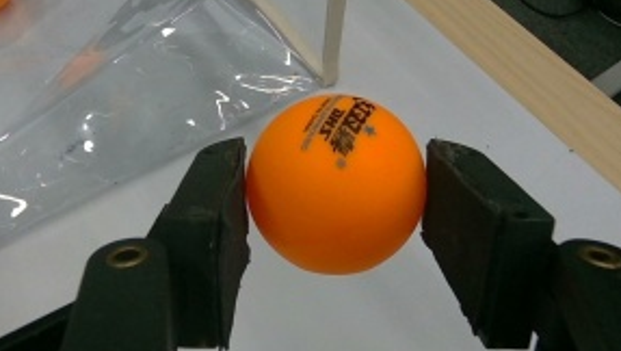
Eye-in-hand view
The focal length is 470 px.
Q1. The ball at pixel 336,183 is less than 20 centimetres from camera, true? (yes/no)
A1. Yes

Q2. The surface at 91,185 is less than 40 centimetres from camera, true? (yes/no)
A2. Yes

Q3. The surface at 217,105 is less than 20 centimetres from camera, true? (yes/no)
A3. No

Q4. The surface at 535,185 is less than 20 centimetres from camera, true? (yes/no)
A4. No

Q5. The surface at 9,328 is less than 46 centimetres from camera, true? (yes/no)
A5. Yes

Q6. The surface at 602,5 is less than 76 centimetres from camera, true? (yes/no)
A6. No

